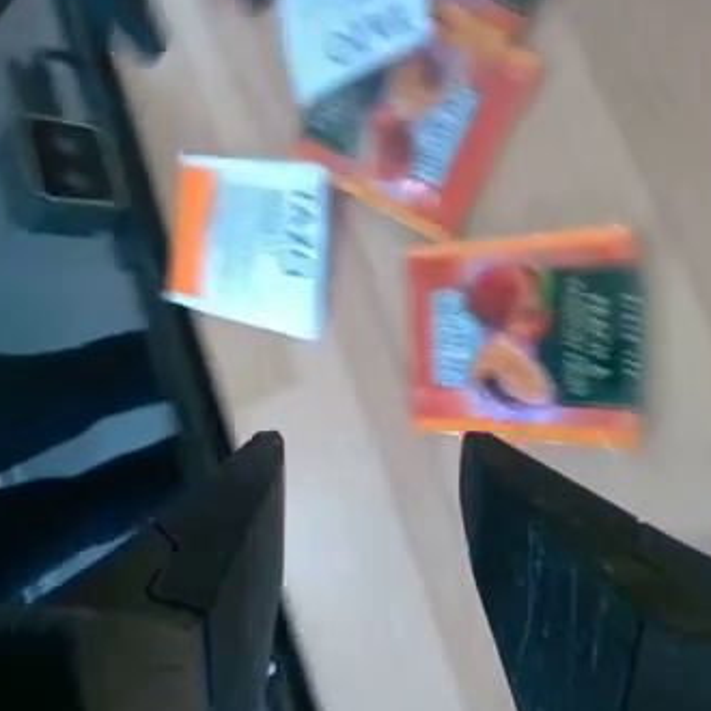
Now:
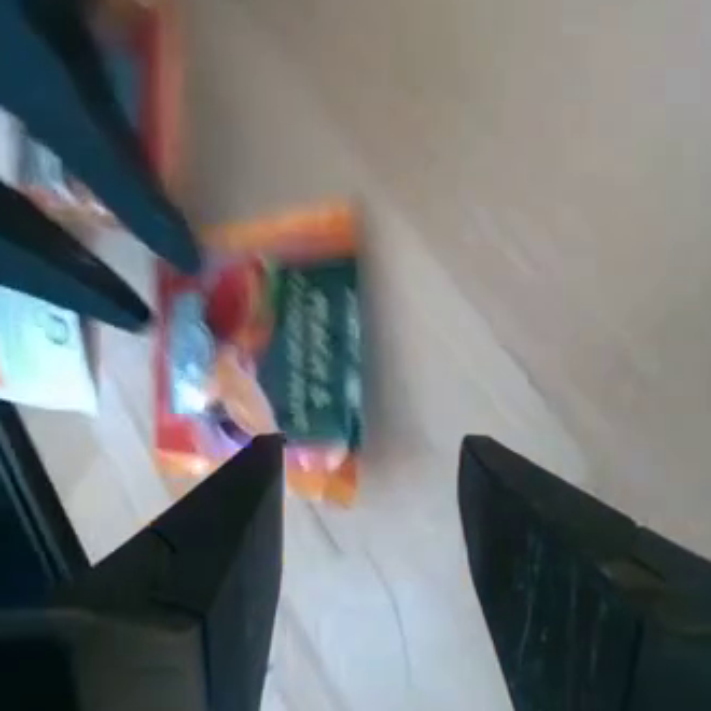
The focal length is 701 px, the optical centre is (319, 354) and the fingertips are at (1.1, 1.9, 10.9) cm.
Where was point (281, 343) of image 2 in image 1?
[558, 331]
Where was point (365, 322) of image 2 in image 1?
[644, 320]
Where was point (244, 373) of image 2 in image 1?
[519, 354]
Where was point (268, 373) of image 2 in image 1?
[546, 353]
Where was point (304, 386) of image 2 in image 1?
[583, 364]
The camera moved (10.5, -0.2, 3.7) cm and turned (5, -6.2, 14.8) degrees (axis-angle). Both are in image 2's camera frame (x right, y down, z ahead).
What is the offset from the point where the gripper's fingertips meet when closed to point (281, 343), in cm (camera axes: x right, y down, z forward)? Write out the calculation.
Same point in image 1: (558, 331)
Lens distortion: small
Corrected for the turn = (558, 331) rotated by (-5, 6.2, -14.8) degrees = (638, 319)
Disparity in x = 638 − 281 = 357 px
Pixels from centre = 638 − 319 = 319 px
Depth = (focal length × move right − pixels from centre × move ahead) ÷ disparity = (701 × 10.5 − 319 × 3.7) ÷ 357 = (7360.5 − 1180.3) ÷ 357 = 6180.2 ÷ 357 = 17.3 cm
Right of the camera = (x − centre x) × depth ÷ focal length = (281 − 319) × 17.3 ÷ 701 = -0.9 cm
Down from the camera = (y − centre y) × depth ÷ focal length = (343 − 354) × 17.3 ÷ 701 = -0.3 cm
From the fingertips = (right, down, depth) − fingertips = (-0.9, -0.3, 17.3) − (1.1, 1.9, 10.9) = (-2.0, -2.2, 6.4) cm
Between the fingers? no
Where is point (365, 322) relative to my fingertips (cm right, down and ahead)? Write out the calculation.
Same point in image 1: (644, 320)
Lens distortion: small
Corrected for the turn = (644, 320) rotated by (-5, 6.2, -14.8) degrees = (725, 284)
Disparity in x = 725 − 365 = 360 px
Pixels from centre = 725 − 319 = 406 px
Depth = (focal length × move right − pixels from centre × move ahead) ÷ disparity = (701 × 10.5 − 406 × 3.7) ÷ 360 = (7360.5 − 1502.2) ÷ 360 = 5858.3 ÷ 360 = 16.3 cm
Right of the camera = (x − centre x) × depth ÷ focal length = (365 − 319) × 16.3 ÷ 701 = 1.1 cm
Down from the camera = (y − centre y) × depth ÷ focal length = (322 − 354) × 16.3 ÷ 701 = -0.7 cm
From the fingertips = (right, down, depth) − fingertips = (1.1, -0.7, 16.3) − (1.1, 1.9, 10.9) = (0.0, -2.6, 5.4) cm
Between the fingers? no
